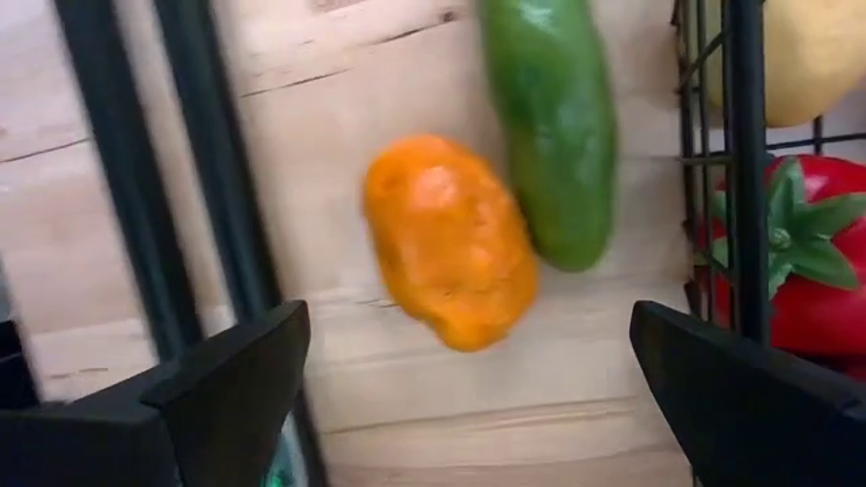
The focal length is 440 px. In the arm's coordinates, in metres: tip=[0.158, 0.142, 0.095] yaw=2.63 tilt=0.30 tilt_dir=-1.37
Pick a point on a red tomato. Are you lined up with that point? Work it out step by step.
Red tomato: at (812, 271)
Where the gripper would land: (492, 282)
Gap right in the image ≈ 0.105 m
Gap up in the image ≈ 0.007 m
Image right, in the arm's axes = (cos(yaw), sin(yaw)) = (cos(2.63), sin(2.63)) = (-0.872, 0.490)
Image up, in the arm's axes = (-sin(yaw), cos(yaw)) = (-0.490, -0.872)
Move = gap right * image right + gap up * image up = 0.105 * (-0.872, 0.490) + 0.007 * (-0.490, -0.872) = (-0.095, 0.045) m
New position = tip + move = (0.158, 0.142) + (-0.095, 0.045) = (0.063, 0.187) m
Length of the move = sqrt((-0.095)^2 + 0.045^2) = 0.105 m
Lined up (within 0.02 m)? 0.105 >= 0.02, so no
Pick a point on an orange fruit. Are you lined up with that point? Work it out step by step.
Orange fruit: at (451, 242)
Where the gripper would land: (492, 282)
Gap right in the image ≈ -0.015 m
Gap up in the image ≈ 0.015 m
Image right, in the arm's axes = (cos(yaw), sin(yaw)) = (cos(2.63), sin(2.63)) = (-0.872, 0.490)
Image up, in the arm's axes = (-sin(yaw), cos(yaw)) = (-0.490, -0.872)
Move = gap right * image right + gap up * image up = -0.015 * (-0.872, 0.490) + 0.015 * (-0.490, -0.872) = (0.006, -0.020) m
New position = tip + move = (0.158, 0.142) + (0.006, -0.020) = (0.164, 0.122) m
Length of the move = sqrt(0.006^2 + (-0.020)^2) = 0.021 m
Lined up (within 0.02 m)? 0.021 >= 0.02, so no
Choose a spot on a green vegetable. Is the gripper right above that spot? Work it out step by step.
Green vegetable: at (551, 129)
Where the gripper would land: (492, 282)
Gap right in the image ≈ 0.020 m
Gap up in the image ≈ 0.056 m
Image right, in the arm's axes = (cos(yaw), sin(yaw)) = (cos(2.63), sin(2.63)) = (-0.872, 0.490)
Image up, in the arm's axes = (-sin(yaw), cos(yaw)) = (-0.490, -0.872)
Move = gap right * image right + gap up * image up = 0.020 * (-0.872, 0.490) + 0.056 * (-0.490, -0.872) = (-0.045, -0.039) m
New position = tip + move = (0.158, 0.142) + (-0.045, -0.039) = (0.113, 0.103) m
Length of the move = sqrt((-0.045)^2 + (-0.039)^2) = 0.060 m
Lined up (within 0.02 m)? 0.060 >= 0.02, so no
